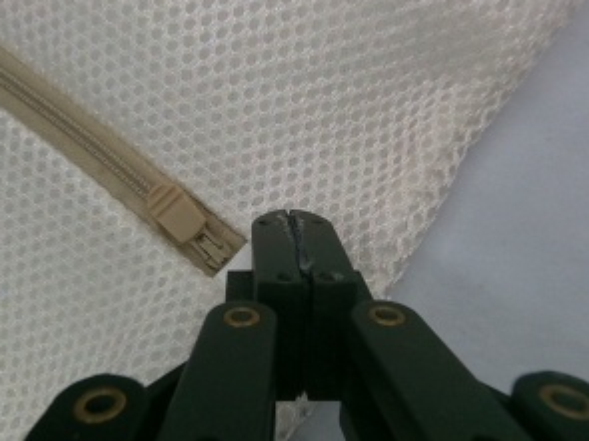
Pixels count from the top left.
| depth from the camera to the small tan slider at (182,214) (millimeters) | 103 |
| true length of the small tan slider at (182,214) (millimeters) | 15 |
